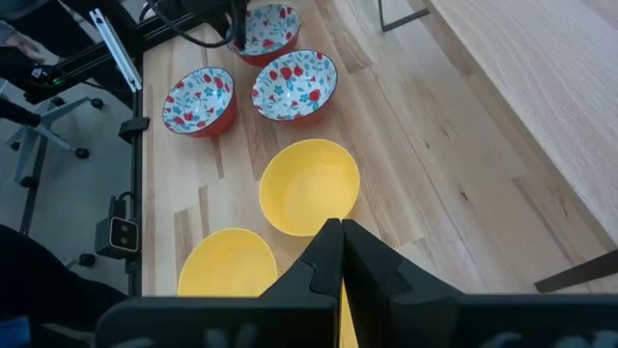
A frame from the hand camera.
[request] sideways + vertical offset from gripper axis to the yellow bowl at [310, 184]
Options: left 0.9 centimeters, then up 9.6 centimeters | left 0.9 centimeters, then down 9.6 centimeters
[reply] left 0.9 centimeters, then down 9.6 centimeters
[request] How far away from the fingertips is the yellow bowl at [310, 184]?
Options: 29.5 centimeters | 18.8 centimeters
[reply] 29.5 centimeters
